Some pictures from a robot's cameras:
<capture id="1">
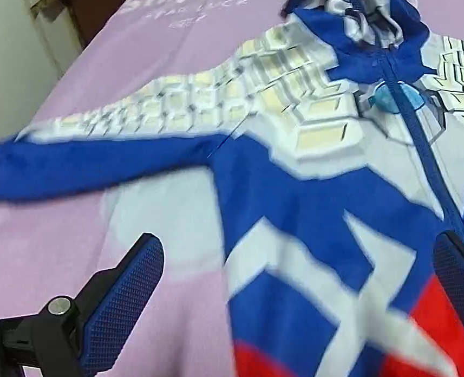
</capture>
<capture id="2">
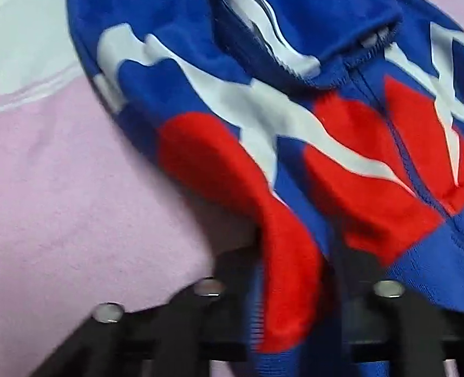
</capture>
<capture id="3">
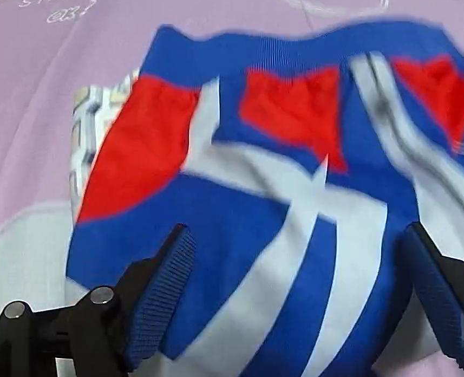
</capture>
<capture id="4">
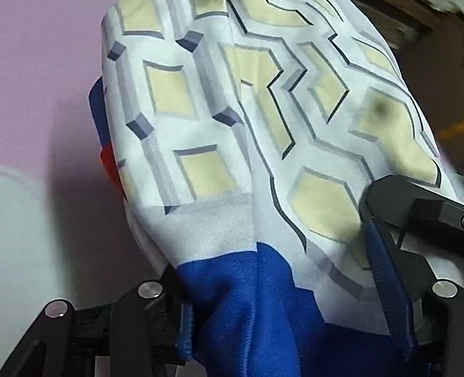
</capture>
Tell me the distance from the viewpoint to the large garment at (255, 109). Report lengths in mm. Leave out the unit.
135

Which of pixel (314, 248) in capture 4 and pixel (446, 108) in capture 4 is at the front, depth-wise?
pixel (314, 248) in capture 4

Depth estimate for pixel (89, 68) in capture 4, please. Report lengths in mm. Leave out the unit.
254

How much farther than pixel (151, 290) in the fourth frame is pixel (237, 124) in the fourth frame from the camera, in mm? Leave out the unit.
24

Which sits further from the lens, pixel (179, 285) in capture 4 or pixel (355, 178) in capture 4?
pixel (355, 178) in capture 4

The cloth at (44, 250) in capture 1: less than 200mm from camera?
No.

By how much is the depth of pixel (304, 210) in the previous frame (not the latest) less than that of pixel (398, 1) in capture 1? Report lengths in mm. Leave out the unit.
196

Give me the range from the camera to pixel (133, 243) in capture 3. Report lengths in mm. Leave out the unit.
134

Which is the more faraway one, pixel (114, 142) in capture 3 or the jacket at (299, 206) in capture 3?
pixel (114, 142) in capture 3

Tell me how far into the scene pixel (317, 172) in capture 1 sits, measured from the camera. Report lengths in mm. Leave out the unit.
273

